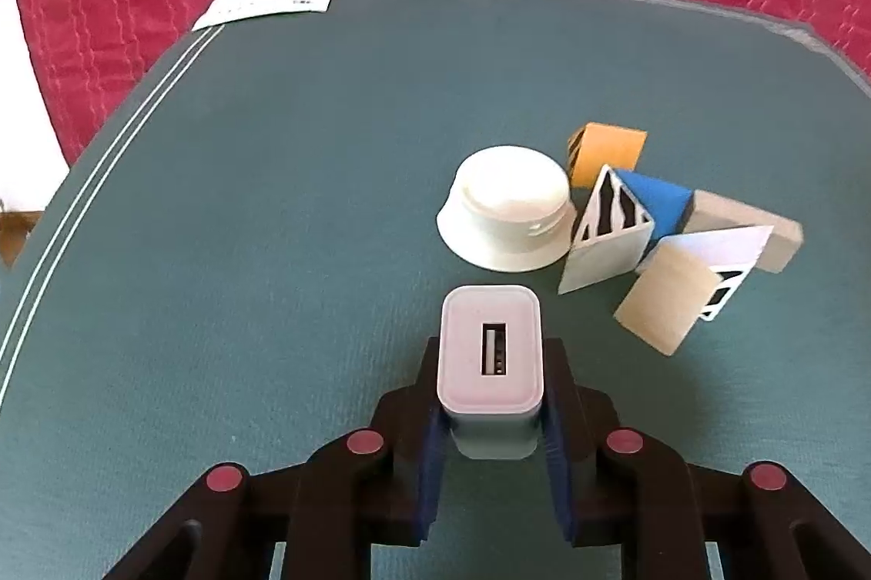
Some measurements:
Input: Measure the width of the small white charger at x=490, y=365 from the image.
Output: 0.8 inches, roughly.
Input: Tell me how far into the scene the small white charger at x=490, y=365 sits, measured from the camera.
Output: Roughly 3.7 inches.
